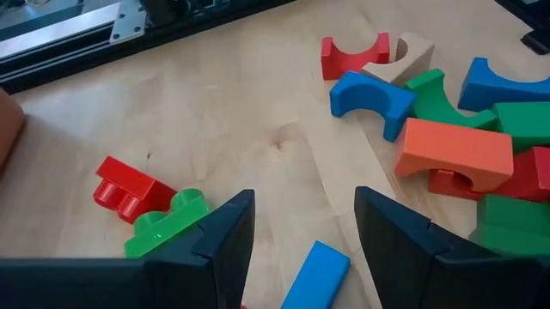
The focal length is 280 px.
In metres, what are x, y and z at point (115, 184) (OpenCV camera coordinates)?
(-0.131, 0.022, 0.223)

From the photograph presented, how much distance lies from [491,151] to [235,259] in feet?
0.549

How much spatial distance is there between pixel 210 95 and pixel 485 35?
0.916 feet

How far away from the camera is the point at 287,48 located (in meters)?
0.317

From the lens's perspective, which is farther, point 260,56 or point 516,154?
point 260,56

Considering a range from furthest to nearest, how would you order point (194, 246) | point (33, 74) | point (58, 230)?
point (33, 74) → point (58, 230) → point (194, 246)

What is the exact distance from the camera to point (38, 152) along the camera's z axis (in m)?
0.313

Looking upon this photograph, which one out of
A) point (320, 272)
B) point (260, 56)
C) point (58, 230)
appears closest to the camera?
point (320, 272)

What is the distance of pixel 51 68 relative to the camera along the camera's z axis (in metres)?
0.379

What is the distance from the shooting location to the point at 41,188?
0.280m

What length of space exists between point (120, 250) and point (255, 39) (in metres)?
0.269

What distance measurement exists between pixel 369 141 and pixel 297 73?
0.365 ft

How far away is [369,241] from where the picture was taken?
9.2cm

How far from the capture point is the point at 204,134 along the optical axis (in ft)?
0.895

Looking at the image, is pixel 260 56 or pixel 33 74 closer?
pixel 260 56

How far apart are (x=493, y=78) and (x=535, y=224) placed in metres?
0.106

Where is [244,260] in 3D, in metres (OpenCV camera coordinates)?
(-0.010, 0.032, 0.086)

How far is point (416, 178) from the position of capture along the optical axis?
202mm

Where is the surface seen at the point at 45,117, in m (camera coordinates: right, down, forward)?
(-0.292, -0.051, 0.347)

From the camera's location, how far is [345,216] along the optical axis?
0.199 m

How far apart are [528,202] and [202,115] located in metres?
0.268

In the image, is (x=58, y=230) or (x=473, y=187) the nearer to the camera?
(x=473, y=187)

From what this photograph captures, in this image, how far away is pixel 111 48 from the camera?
0.371 metres
